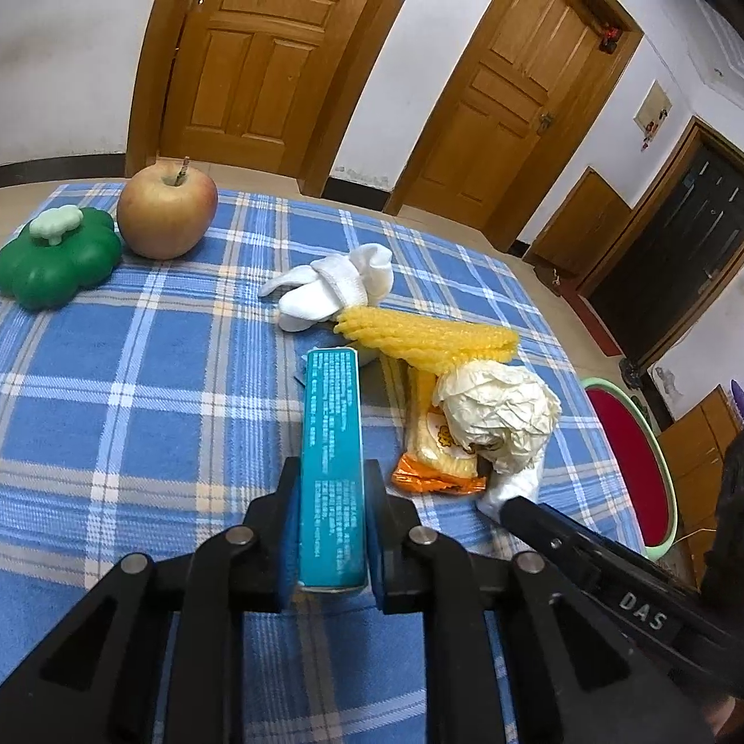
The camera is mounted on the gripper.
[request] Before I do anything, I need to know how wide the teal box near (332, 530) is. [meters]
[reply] 0.018m
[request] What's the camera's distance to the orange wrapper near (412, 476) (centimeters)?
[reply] 16.0cm
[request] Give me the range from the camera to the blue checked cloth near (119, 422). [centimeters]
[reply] 13.9cm
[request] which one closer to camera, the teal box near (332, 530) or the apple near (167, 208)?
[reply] the teal box
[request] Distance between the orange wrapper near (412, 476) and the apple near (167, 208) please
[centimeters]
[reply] 20.2cm
